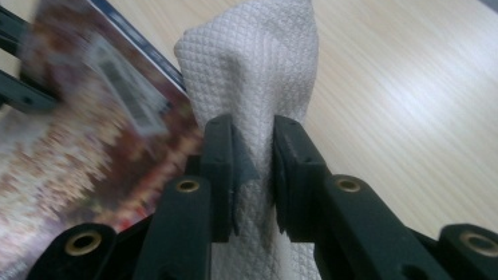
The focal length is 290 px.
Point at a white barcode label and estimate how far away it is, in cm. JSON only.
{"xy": [145, 102], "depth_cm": 12.7}
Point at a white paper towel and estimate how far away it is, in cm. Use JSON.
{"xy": [246, 55], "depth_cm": 9.2}
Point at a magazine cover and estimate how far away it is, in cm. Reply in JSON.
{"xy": [71, 166], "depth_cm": 15.7}
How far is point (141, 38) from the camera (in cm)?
11.6
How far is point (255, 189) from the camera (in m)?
0.085
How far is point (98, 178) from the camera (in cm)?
15.6
